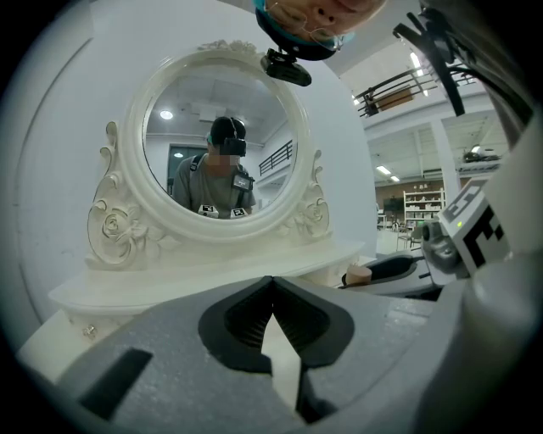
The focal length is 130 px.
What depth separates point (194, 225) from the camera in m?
0.23

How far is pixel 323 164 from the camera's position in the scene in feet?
1.51

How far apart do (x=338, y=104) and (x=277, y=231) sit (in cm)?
86.7

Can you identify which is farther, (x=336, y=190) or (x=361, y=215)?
(x=361, y=215)

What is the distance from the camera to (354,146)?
64.4cm

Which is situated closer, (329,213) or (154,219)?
(154,219)

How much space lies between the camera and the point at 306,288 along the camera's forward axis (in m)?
0.08

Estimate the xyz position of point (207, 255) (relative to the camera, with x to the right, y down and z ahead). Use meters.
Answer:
(-0.140, 0.089, 0.258)

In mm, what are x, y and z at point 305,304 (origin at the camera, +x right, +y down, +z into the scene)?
(19, 51, 62)

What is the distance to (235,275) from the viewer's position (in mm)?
210

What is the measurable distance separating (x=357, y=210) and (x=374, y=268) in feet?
1.94

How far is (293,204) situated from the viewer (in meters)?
0.35

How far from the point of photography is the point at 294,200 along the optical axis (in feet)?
1.16

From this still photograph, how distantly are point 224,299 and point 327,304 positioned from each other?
0.185 feet

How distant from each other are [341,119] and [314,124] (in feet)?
1.09

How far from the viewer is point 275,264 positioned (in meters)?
0.26

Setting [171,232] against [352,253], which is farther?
[352,253]

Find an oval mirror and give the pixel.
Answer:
[216,161]
